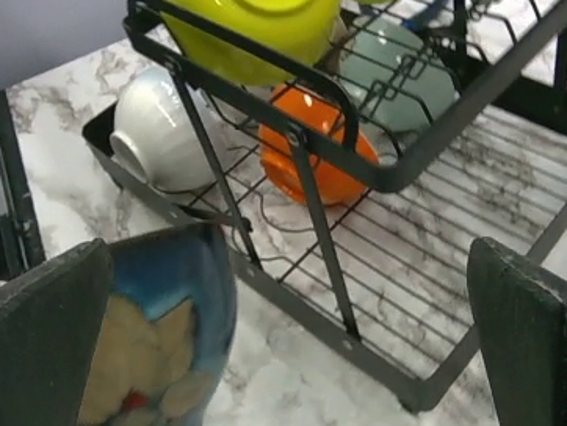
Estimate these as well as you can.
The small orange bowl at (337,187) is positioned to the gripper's right.
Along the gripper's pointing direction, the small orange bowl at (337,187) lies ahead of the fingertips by 9.1 in.
